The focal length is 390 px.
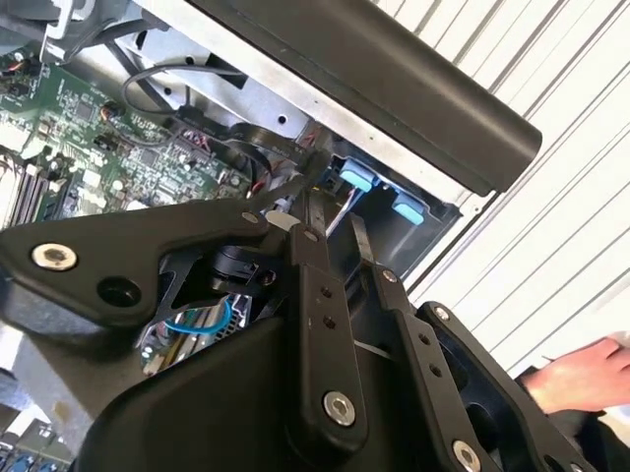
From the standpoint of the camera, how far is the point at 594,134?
0.32 meters

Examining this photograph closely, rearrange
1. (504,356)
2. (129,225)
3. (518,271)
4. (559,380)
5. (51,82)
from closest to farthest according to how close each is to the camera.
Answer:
1. (129,225)
2. (51,82)
3. (518,271)
4. (504,356)
5. (559,380)

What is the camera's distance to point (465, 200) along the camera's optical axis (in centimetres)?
18.1

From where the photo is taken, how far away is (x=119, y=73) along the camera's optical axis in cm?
31.2

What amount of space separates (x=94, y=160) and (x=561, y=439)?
36.3cm

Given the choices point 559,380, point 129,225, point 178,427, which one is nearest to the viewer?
point 178,427

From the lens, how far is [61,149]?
330 mm

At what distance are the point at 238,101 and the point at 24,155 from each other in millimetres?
229

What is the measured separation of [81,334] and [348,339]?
0.05 m

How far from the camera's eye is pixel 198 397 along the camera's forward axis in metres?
0.06

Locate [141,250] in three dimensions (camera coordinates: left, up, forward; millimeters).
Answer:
(35, -3, 79)

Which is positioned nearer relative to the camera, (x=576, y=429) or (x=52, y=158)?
(x=52, y=158)

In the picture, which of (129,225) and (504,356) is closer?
(129,225)

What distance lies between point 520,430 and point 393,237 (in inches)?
6.77

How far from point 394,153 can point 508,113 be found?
5.2 centimetres

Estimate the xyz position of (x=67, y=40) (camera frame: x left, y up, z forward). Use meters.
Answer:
(0.107, 0.084, 0.167)

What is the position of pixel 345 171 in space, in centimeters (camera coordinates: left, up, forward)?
(-1.5, 3.0, 18.4)

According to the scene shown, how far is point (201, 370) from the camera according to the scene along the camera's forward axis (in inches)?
2.71

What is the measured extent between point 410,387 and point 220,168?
28.5cm

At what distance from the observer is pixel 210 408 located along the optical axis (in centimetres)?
6.3

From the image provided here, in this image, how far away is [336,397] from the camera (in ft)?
0.22

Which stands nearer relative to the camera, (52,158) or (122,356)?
(122,356)

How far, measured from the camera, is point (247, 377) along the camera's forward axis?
0.235 ft
